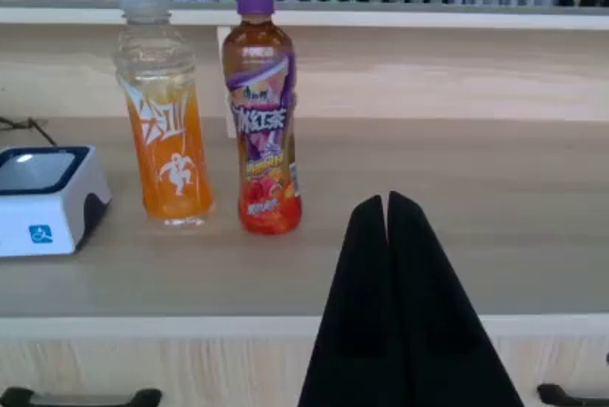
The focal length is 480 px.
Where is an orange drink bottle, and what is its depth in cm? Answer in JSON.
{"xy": [163, 116], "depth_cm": 42.0}
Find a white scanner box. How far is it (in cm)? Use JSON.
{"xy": [28, 200], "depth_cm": 41.2}
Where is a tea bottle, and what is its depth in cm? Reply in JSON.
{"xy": [261, 116], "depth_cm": 40.4}
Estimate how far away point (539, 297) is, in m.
0.426
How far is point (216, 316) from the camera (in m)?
0.387
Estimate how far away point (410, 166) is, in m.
0.624
